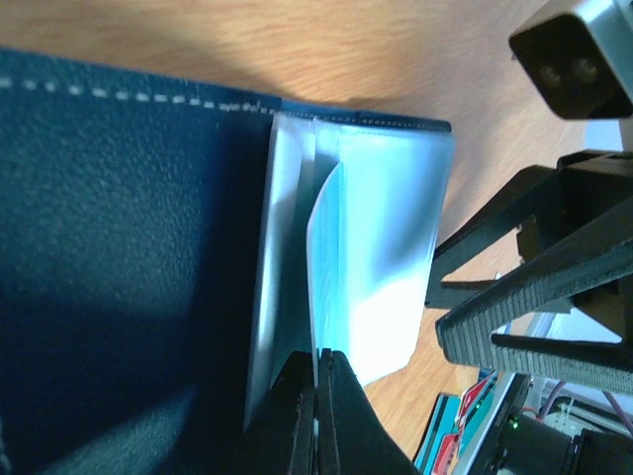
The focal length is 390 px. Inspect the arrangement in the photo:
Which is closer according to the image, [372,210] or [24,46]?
[24,46]

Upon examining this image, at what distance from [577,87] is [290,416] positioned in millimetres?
143

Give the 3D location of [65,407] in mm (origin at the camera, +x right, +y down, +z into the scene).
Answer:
(-42, 29, 65)

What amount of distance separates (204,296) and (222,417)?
0.035 meters

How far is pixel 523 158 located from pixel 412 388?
0.602ft

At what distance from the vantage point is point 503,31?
0.197 metres

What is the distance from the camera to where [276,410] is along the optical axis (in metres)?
0.064

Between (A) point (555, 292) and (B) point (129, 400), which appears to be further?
(A) point (555, 292)

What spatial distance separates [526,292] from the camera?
0.112 meters

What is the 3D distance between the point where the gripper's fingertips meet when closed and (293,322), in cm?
1.4

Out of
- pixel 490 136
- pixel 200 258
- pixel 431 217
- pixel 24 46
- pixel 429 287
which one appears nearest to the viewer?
pixel 24 46

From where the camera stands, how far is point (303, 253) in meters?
0.099

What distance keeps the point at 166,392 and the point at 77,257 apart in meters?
0.037

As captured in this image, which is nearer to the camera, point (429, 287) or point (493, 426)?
point (429, 287)

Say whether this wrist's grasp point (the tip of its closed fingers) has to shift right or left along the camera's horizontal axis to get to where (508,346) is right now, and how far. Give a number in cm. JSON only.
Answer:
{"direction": "right", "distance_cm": 6.0}

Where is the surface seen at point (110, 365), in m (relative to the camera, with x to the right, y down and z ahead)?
(-0.037, 0.024, 0.070)

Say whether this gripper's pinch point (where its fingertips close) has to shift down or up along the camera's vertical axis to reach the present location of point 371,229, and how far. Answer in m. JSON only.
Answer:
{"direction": "up", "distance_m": 0.036}

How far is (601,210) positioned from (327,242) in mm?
112

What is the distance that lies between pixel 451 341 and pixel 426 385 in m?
0.124

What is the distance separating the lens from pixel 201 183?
0.078m

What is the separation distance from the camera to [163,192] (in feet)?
0.234

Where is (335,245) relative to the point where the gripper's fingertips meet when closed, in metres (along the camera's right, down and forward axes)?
(0.006, -0.031, 0.016)

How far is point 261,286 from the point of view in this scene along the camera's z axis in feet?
0.287

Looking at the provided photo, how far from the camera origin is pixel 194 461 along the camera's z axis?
0.309 ft

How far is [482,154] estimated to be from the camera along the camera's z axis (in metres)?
0.212

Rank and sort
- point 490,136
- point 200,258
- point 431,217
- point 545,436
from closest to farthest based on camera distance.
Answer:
point 200,258, point 431,217, point 490,136, point 545,436

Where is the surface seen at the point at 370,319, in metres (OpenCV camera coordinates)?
(0.020, 0.030, 0.137)
